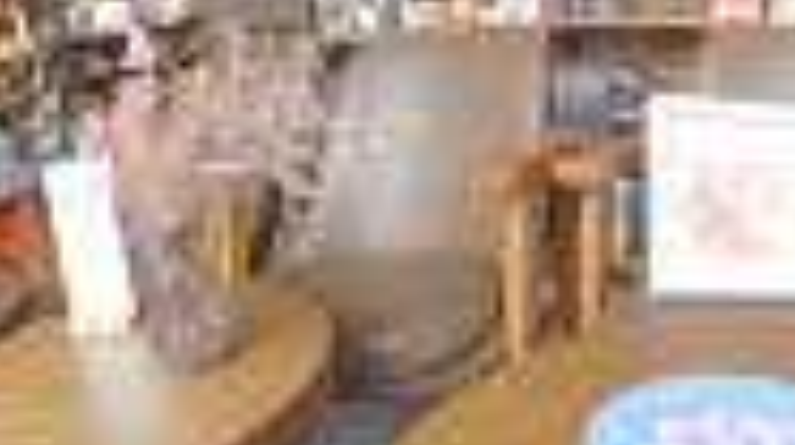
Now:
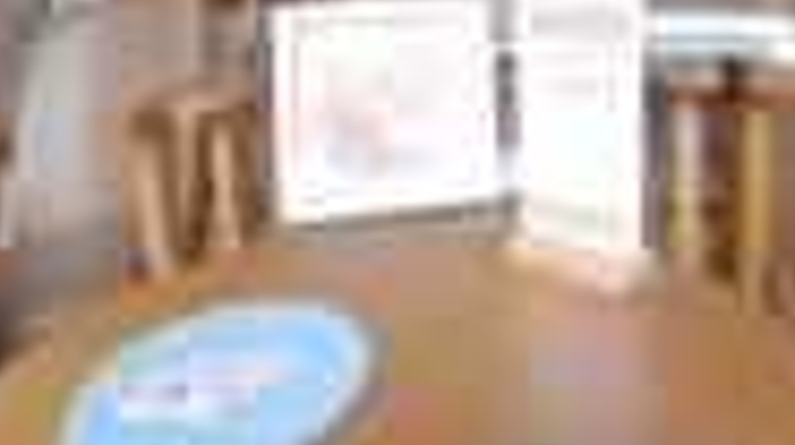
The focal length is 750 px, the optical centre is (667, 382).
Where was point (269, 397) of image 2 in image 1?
out of view
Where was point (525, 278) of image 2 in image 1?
out of view
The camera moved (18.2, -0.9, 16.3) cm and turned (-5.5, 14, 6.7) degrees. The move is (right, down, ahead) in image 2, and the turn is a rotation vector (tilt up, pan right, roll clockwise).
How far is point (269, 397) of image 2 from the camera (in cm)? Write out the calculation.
Match in image 1: out of view, so can't triangulate
Estimated depth ~ 37.2 cm
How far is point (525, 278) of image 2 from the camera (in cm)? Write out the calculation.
Match in image 1: out of view, so can't triangulate
Estimated depth ~ 50.8 cm
